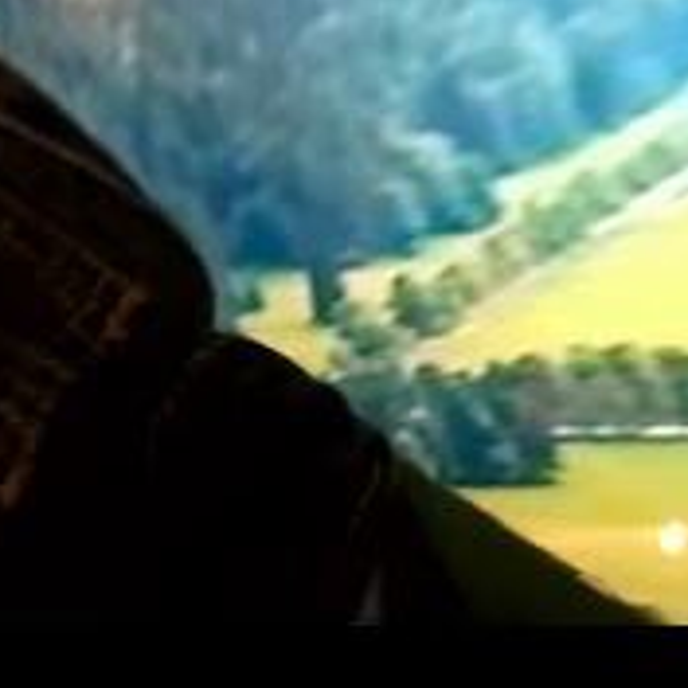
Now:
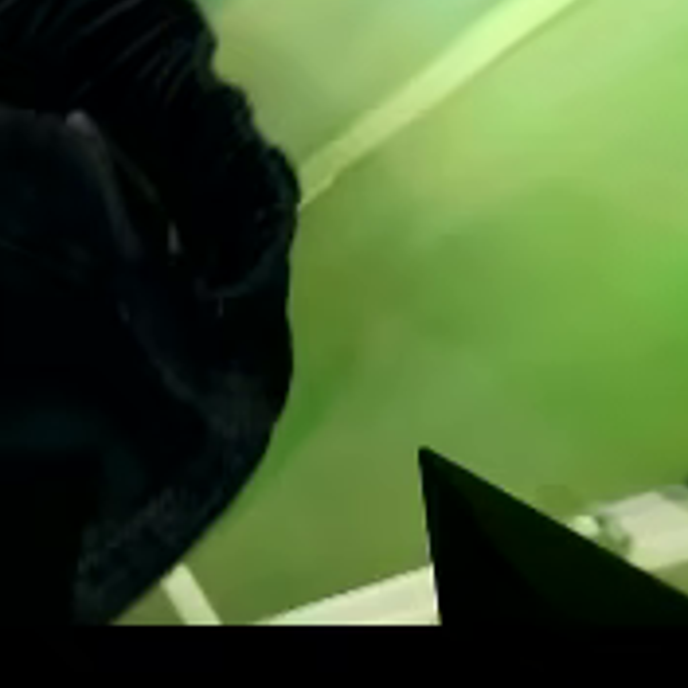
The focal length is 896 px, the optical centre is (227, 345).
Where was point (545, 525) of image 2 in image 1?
on the gripper
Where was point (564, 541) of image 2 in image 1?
on the gripper
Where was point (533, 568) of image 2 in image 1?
on the gripper
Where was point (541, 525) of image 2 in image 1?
on the gripper
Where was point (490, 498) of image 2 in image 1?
on the gripper
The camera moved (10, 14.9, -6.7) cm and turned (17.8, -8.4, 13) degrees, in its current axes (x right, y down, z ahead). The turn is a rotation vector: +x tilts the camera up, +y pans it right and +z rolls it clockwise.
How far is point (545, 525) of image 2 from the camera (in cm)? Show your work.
Match in image 1: it moves with the camera, so can't triangulate
Depth ≈ 13.4 cm
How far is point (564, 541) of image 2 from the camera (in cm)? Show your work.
Match in image 1: it moves with the camera, so can't triangulate
Depth ≈ 12.8 cm
